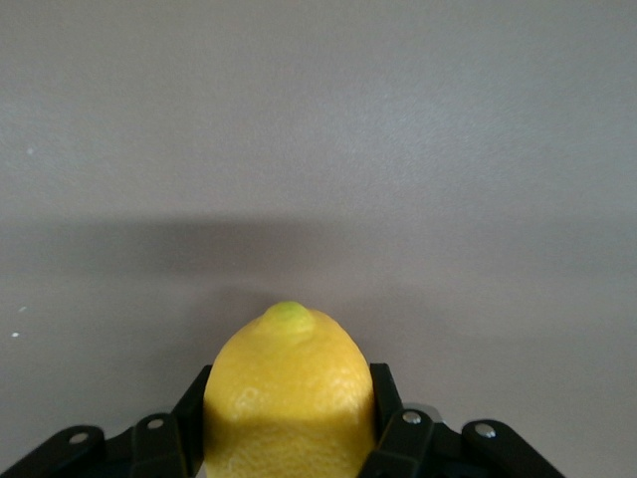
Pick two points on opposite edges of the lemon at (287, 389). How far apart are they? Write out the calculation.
Actual size ≈ 5.5 cm
Edges: (205, 389), (371, 389)
Size in the image = 371 − 205 = 166 px
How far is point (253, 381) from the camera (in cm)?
11.8
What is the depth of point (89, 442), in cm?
10.2
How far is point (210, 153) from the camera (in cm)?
19.1
